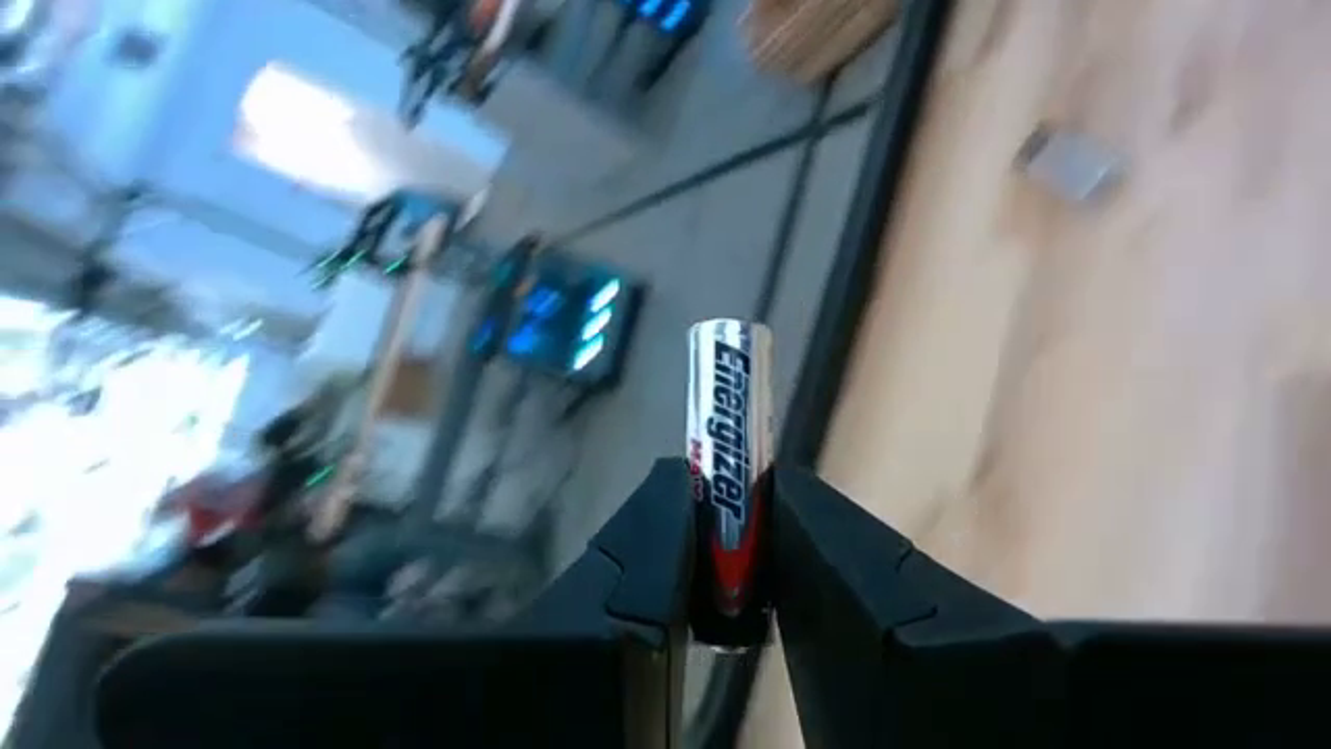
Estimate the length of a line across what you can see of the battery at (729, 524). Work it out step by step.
Actual size ~ 4.9 cm
Opposite edges: (729, 319), (729, 648)
Size in the image = 648 - 319 = 329 px
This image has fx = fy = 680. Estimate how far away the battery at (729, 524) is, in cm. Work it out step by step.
Depth = focal length * actual size / size in the image = 680 * 4.9 / 329 = 10.1 cm
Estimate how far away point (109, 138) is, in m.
3.426
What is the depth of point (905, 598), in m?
0.064
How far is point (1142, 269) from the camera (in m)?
0.267
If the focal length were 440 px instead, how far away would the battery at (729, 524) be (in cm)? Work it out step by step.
Depth = focal length * actual size / size in the image = 440 * 4.9 / 329 = 6.6 cm
